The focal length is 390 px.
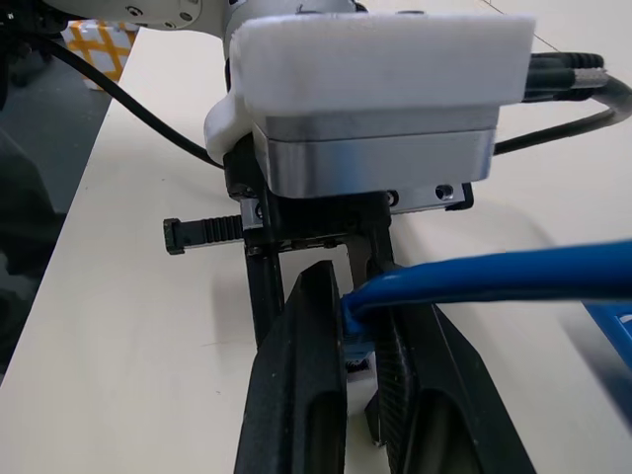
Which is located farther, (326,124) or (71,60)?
(71,60)

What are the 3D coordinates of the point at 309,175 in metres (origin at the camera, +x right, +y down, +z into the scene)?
(0.000, -0.012, 0.071)

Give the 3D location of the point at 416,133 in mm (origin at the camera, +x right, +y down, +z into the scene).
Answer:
(19, -19, 69)

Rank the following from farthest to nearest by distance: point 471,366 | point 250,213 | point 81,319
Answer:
point 81,319 > point 250,213 > point 471,366

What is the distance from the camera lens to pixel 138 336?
0.540 feet

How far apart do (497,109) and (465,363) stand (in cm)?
4.5

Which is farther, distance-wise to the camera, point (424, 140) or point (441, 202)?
point (441, 202)

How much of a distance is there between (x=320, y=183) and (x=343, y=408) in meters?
0.04

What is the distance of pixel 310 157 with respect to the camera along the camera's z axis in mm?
69

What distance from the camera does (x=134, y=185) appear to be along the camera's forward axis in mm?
224

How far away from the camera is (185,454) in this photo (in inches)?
5.36

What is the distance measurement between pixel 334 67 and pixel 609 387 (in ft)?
0.55

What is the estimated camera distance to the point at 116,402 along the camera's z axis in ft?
0.48

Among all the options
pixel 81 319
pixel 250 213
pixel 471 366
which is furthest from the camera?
pixel 81 319

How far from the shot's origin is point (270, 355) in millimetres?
67

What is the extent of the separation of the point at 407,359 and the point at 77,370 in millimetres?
146

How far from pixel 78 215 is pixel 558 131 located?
23.6 cm

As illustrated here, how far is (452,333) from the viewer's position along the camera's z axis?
0.07m

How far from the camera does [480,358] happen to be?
0.217ft

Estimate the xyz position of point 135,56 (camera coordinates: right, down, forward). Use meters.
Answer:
(-0.150, -0.157, 0.328)

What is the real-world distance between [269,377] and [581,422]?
0.452 feet

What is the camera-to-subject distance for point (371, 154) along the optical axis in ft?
0.23
